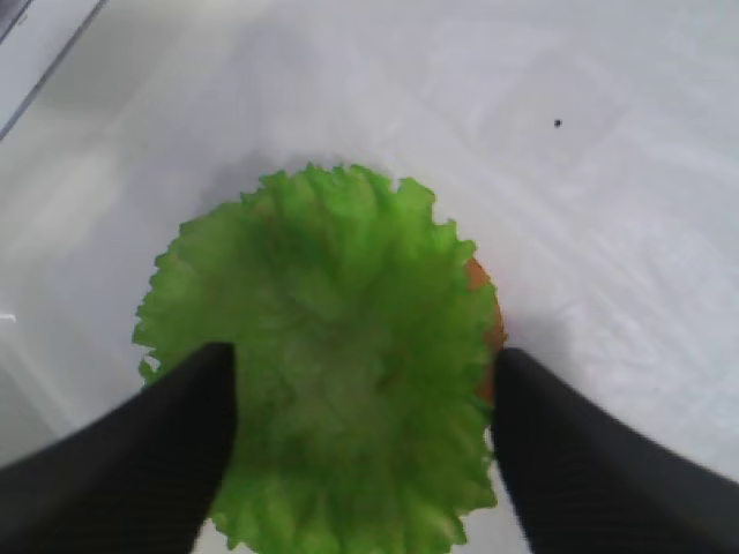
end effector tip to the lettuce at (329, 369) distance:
2 cm
